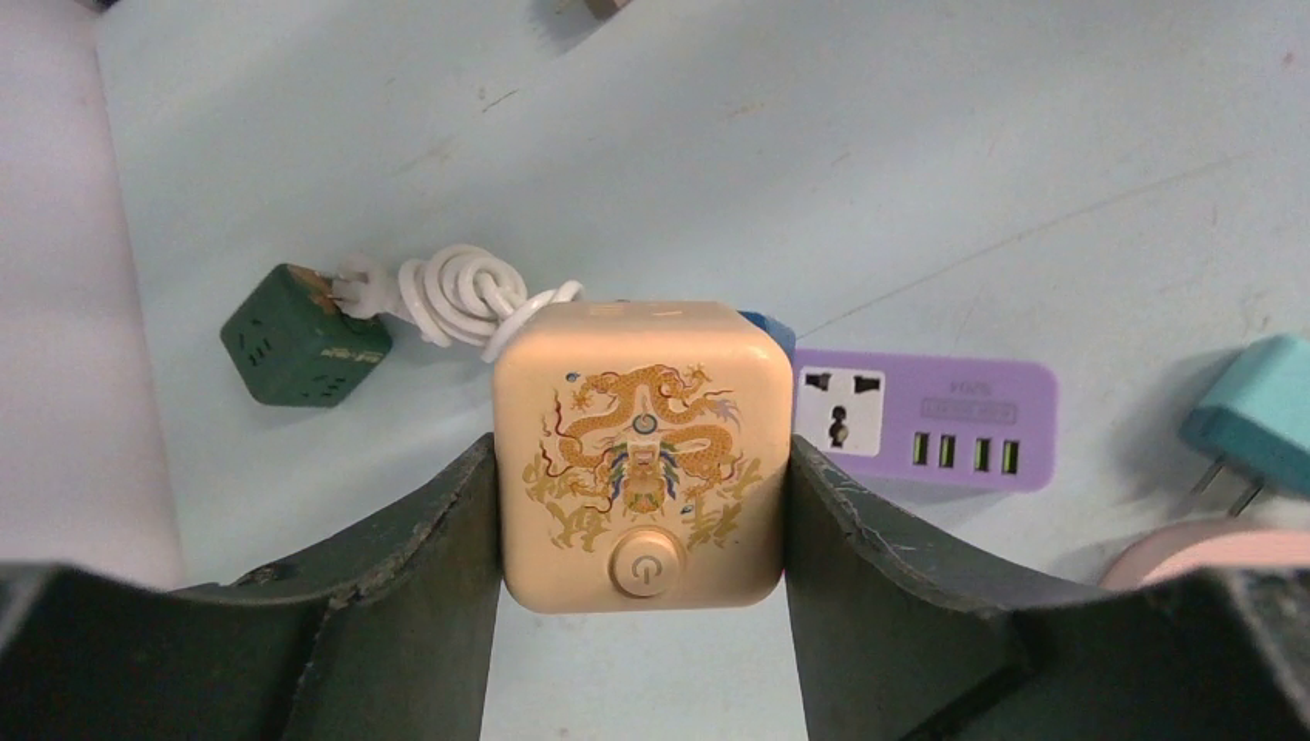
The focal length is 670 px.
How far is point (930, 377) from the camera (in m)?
0.256
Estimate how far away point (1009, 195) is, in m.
0.278
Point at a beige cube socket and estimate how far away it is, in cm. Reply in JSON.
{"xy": [638, 386], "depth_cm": 12.1}
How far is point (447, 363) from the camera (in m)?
0.371
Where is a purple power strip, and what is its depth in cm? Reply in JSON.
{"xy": [940, 420], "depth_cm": 25.3}
